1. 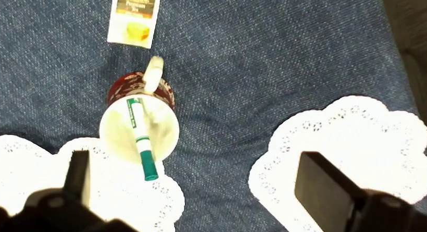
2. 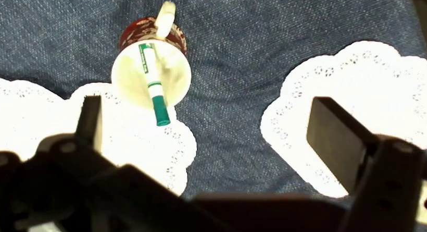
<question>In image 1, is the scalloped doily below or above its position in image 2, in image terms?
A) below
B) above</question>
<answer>A) below</answer>
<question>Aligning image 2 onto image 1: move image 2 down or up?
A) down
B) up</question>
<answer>A) down</answer>
